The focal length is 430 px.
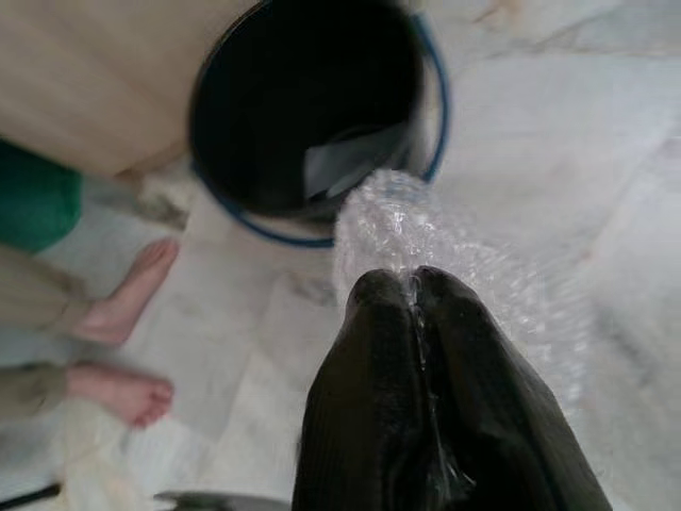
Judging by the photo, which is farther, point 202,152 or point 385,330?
point 202,152

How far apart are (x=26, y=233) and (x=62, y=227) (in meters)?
0.07

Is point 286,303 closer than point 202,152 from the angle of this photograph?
No

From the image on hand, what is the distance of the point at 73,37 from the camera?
547 mm

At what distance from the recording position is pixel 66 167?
3.282ft

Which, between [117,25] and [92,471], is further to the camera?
[92,471]

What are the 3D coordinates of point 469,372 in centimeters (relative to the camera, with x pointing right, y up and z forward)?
(1.8, -1.7, 6.0)

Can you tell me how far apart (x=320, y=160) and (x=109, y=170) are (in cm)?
42.2

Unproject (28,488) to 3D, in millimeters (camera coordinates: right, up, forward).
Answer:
(-627, -484, 890)

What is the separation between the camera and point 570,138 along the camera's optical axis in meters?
0.67

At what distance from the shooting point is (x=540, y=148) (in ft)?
2.24

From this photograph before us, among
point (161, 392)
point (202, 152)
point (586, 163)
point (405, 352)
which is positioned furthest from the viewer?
point (161, 392)

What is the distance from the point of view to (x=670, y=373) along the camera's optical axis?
1.907ft

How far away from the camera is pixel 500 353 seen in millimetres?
62

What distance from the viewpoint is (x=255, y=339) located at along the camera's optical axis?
2.587ft

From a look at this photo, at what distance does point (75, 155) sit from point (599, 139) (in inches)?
34.92

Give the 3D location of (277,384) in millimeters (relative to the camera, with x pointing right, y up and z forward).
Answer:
(-104, -234, 754)

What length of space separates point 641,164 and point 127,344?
3.153ft

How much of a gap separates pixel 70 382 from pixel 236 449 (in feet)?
1.11

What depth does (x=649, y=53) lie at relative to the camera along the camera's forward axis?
65.8cm

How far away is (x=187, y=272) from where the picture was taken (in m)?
0.87

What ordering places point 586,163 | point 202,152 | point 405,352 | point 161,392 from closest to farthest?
1. point 405,352
2. point 202,152
3. point 586,163
4. point 161,392

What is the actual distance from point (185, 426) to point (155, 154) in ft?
1.70
